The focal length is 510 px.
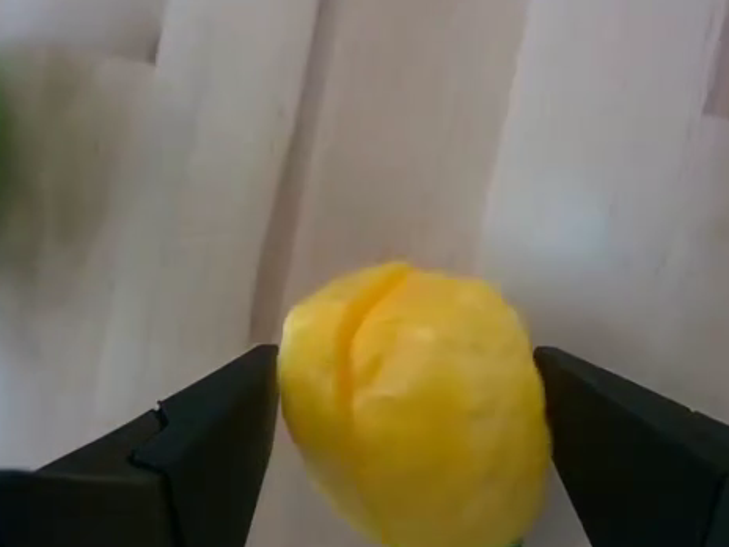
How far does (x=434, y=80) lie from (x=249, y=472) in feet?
0.31

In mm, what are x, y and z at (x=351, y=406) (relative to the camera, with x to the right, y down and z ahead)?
(-2, 23, 87)

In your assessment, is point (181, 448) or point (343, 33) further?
point (343, 33)

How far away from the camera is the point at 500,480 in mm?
89

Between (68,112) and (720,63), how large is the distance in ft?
0.53

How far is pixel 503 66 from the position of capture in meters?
0.12

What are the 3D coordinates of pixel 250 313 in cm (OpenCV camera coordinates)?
(-2.9, 1.0, 12.8)

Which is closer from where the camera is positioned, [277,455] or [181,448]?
[181,448]

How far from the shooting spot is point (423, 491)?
0.09m

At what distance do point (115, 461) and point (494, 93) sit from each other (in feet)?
0.36

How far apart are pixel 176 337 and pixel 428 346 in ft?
0.24

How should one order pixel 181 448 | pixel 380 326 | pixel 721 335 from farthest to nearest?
pixel 721 335 → pixel 380 326 → pixel 181 448

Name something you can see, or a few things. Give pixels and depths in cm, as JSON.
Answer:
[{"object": "yellow toy fruit", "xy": [413, 407], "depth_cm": 8.5}]

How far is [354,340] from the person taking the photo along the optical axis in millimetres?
91

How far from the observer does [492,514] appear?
0.09m

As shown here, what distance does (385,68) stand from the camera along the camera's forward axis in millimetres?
124

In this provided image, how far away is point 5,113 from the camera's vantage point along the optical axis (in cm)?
13.2

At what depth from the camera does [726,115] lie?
4.64 inches
